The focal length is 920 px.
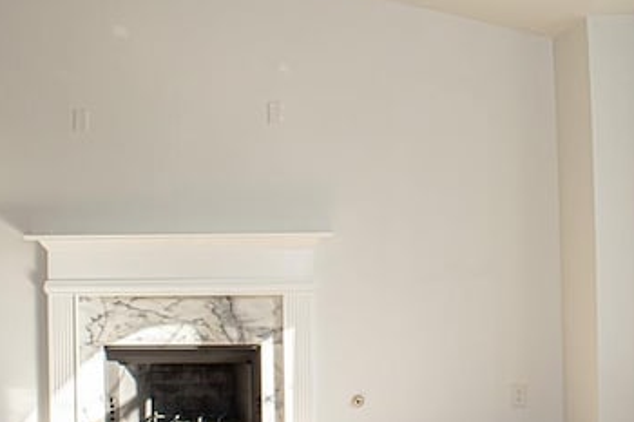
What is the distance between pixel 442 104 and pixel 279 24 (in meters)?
1.04

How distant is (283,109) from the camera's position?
522 cm

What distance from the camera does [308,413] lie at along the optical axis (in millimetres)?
5093

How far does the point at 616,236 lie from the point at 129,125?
107 inches

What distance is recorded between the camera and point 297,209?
17.1 feet

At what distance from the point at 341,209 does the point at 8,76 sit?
6.77 ft

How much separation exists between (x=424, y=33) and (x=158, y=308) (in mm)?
2169

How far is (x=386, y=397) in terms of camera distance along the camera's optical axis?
5.23 meters

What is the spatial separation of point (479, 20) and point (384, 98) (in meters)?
0.70

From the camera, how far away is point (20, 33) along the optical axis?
5199 millimetres

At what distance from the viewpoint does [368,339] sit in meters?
5.22

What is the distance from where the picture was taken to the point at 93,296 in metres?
5.08

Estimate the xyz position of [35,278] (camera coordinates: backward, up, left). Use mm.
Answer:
(-5205, -382, 1607)

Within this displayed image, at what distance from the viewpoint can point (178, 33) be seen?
521 cm

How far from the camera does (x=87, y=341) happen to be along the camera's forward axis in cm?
510

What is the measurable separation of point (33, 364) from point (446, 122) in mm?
2726

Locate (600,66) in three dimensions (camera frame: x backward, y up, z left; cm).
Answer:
(-471, 74, -145)

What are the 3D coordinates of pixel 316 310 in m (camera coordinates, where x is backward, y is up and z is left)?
(-5.18, -0.56, 0.01)
